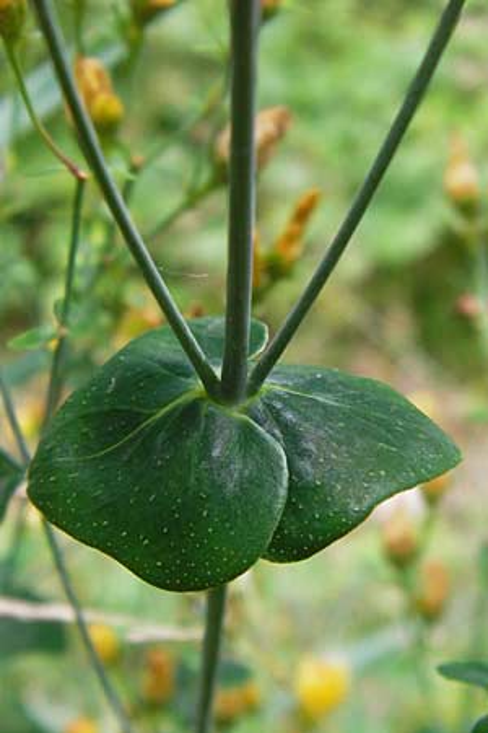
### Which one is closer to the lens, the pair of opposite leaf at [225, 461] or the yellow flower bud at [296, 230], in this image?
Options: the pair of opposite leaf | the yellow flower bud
the pair of opposite leaf

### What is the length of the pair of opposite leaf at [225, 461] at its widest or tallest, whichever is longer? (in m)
0.027m.

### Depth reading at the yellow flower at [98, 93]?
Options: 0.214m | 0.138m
0.138m

